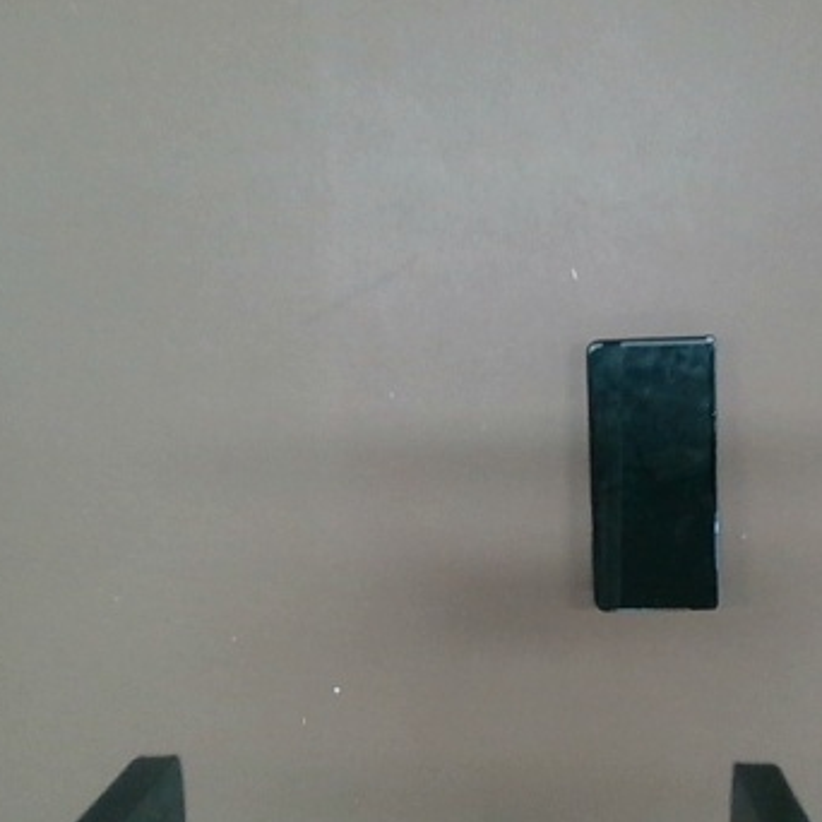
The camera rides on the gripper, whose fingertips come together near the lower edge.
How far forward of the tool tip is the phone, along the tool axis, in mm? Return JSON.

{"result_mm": 369}

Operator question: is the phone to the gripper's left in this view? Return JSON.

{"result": false}

